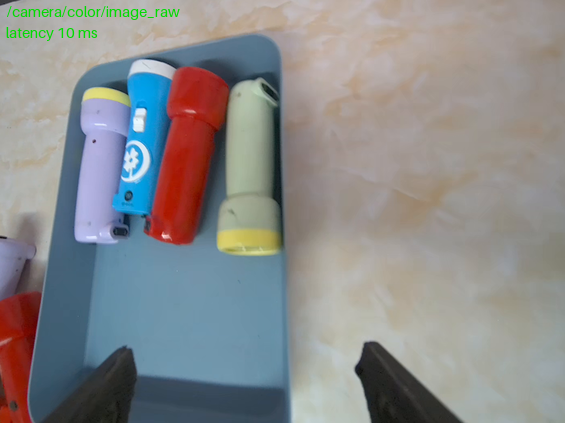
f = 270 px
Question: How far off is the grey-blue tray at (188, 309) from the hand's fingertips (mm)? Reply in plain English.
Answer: The gap from the gripper tips to the grey-blue tray at (188, 309) is around 132 mm.

